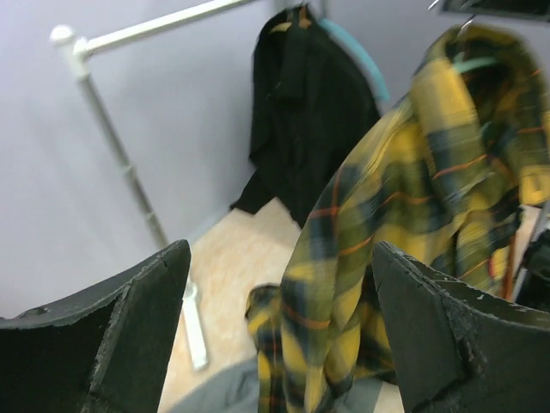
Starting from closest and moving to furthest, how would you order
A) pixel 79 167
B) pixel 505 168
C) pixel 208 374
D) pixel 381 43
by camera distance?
pixel 505 168
pixel 208 374
pixel 79 167
pixel 381 43

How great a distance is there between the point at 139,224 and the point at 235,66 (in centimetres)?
49.7

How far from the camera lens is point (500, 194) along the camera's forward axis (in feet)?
1.155

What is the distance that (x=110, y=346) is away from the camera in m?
0.081

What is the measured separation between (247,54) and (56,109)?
0.520 metres

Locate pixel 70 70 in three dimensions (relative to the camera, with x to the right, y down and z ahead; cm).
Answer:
(-39.4, -25.6, 62.4)

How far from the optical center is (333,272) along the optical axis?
1.050 ft

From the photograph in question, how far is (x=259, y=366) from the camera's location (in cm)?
54.5

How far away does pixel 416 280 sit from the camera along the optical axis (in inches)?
3.95

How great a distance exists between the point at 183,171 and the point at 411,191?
0.694 metres

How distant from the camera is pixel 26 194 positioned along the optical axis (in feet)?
2.084

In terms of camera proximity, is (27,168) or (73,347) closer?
(73,347)

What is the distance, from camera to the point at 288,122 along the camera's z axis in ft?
2.667

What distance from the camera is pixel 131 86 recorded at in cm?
72.3

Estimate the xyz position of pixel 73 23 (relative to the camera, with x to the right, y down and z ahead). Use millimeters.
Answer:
(-373, -331, 600)

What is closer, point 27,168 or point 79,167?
point 27,168

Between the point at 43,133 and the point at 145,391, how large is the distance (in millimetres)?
691

